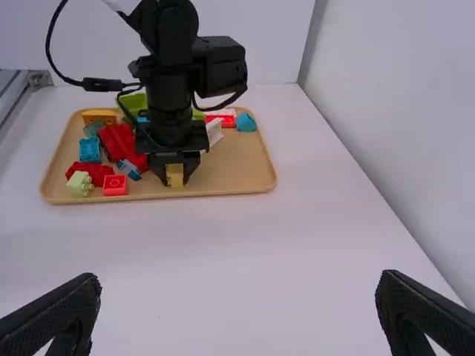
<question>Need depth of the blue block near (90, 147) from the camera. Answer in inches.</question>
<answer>19.7 in</answer>
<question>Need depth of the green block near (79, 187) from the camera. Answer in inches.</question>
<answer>16.8 in</answer>
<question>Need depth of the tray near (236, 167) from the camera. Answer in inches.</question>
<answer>21.0 in</answer>
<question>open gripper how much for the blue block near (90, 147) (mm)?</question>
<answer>34 mm</answer>
